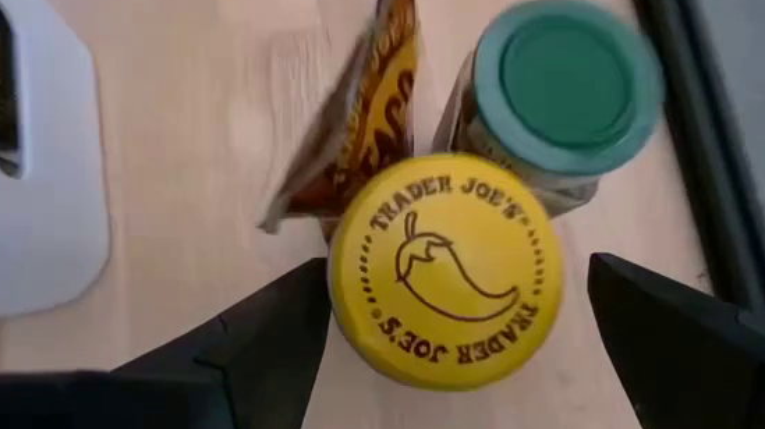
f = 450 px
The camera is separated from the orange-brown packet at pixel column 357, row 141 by 3.3 inches.
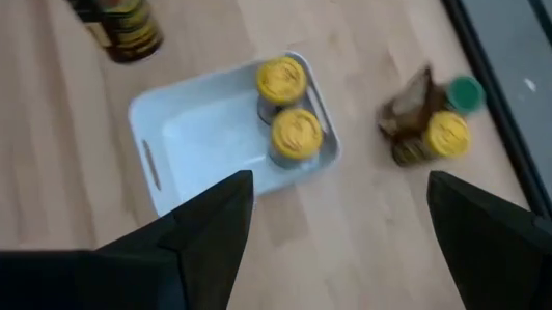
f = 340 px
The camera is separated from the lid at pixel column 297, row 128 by 12.8 inches.
